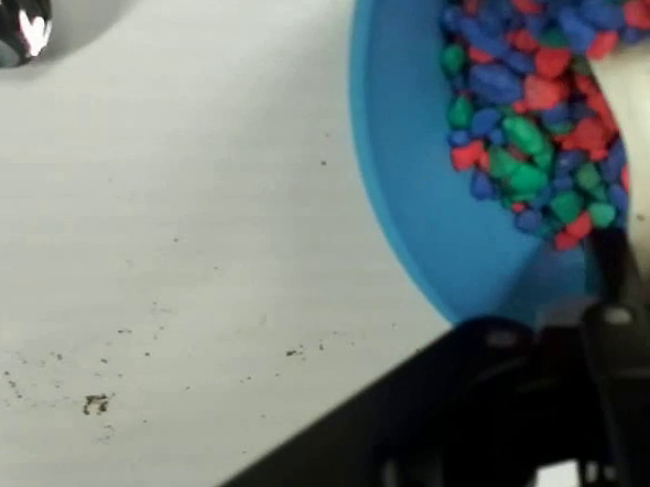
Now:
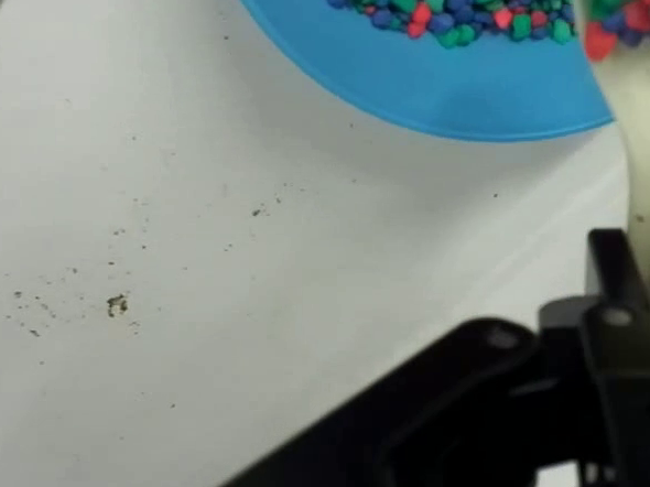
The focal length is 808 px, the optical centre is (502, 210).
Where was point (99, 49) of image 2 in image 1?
[167, 136]
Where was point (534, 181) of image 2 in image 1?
hidden
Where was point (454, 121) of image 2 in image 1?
hidden
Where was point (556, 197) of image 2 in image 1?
hidden
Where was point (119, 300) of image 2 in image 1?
[100, 399]
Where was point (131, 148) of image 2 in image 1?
[168, 249]
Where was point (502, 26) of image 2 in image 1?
out of view
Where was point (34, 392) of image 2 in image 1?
out of view
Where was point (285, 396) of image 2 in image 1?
out of view
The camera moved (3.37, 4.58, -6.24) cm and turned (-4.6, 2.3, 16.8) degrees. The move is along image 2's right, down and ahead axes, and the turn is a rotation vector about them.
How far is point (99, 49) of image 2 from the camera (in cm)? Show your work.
Same point in image 1: (167, 136)
Lens distortion: small
With the camera's turn undone = (167, 136) rotated by (4.6, -2.3, -16.8) degrees = (110, 177)
Parallax in y = 177 - 49 = 128 px
Pixels from centre = 177 - 210 = -33 px
Depth = (focal length * move down - pixels from centre * move ahead) / parallax = (808 * 4.58 - (-33) * (-6.24)) / 128 = (3700.64 - 205.92) / 128 = 3494.72 / 128 = 27.3 cm
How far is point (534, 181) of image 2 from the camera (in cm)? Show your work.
Same point in image 1: hidden, so can't triangulate
Depth ~ 36.2 cm
